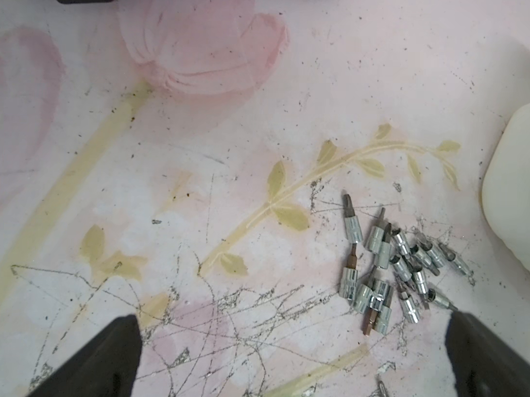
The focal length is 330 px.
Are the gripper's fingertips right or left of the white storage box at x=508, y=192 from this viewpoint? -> left
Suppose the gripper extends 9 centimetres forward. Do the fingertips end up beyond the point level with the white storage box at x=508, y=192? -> no
